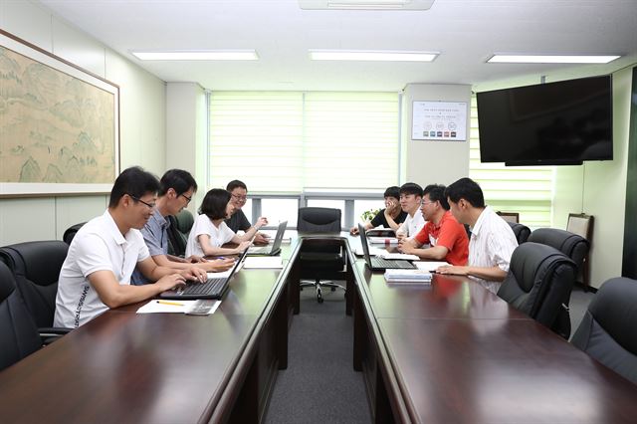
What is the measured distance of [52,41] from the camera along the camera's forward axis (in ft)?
11.1

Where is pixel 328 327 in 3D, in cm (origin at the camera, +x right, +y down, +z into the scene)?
(10, 106, 387)

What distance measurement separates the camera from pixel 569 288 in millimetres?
1717

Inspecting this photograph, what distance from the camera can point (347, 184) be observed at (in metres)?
6.10

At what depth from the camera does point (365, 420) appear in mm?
2314

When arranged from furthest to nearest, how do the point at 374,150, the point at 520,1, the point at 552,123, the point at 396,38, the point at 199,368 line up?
the point at 374,150 > the point at 552,123 > the point at 396,38 > the point at 520,1 > the point at 199,368

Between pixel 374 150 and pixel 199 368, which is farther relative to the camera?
pixel 374 150

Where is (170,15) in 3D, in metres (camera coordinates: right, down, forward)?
(-1.17, -1.56, 3.38)

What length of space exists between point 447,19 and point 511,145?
2.02 meters

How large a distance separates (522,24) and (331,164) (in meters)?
3.14

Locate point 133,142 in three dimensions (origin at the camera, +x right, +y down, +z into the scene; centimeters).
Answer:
(-210, -79, 484)

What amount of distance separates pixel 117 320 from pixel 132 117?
3.88 meters

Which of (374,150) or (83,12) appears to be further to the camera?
(374,150)

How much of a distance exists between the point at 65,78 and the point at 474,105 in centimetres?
494

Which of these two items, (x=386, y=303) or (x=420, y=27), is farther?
(x=420, y=27)

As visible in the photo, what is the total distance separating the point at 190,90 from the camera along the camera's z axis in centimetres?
566

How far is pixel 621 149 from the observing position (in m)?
4.75

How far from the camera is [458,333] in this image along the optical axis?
1463mm

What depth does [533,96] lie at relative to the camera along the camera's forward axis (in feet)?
15.0

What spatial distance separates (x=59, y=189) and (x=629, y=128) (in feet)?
18.6

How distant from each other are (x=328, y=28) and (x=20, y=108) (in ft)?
7.94

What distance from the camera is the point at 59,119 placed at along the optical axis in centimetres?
344

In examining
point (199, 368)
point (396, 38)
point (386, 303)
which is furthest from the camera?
point (396, 38)
